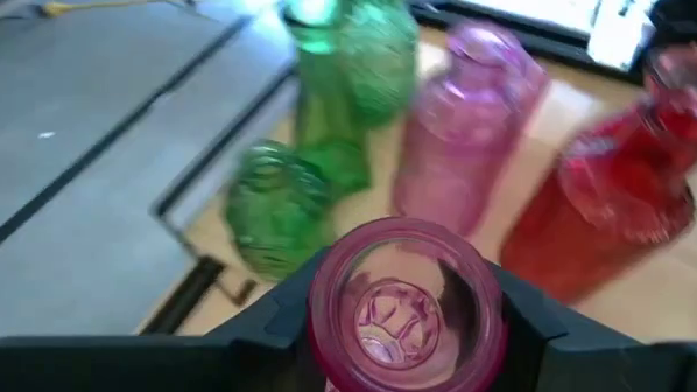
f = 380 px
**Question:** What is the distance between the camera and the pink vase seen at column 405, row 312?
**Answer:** That's 7.4 centimeters.

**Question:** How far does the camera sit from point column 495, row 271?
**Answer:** Looks like 8.5 centimeters.

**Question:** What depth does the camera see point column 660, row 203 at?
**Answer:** Looks like 14.5 centimeters.

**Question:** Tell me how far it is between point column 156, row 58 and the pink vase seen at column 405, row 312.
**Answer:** 226.0 centimeters or so.

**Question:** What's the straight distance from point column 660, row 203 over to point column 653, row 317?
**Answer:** Looks like 10.9 centimeters.

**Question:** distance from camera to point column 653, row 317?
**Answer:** About 21.3 centimeters from the camera.

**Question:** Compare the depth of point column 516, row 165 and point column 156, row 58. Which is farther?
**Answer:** Point column 156, row 58 lies farther out.

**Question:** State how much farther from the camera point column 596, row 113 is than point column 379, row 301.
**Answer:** 42.8 centimeters more distance.

